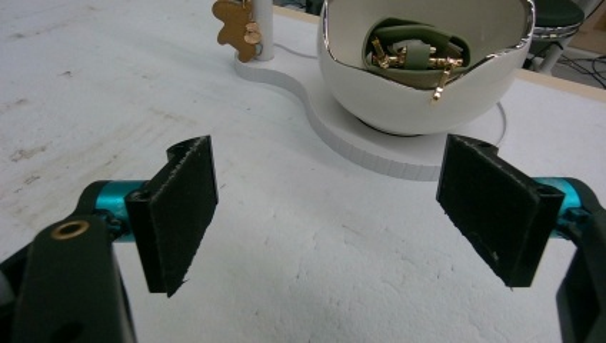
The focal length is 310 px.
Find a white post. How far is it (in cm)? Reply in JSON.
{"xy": [266, 16], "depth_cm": 27.8}
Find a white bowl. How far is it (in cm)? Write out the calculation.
Position in the image: (395, 106)
Edges: (320, 67), (519, 67)
Apparent size = 519 - 320 = 199 px
Real size ≈ 11.8 cm
Depth = focal length * real size / apparent size = 310 * 11.8 / 199 = 18.4 cm
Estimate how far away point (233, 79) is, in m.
0.299
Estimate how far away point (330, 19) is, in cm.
21.9
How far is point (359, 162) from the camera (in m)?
0.225
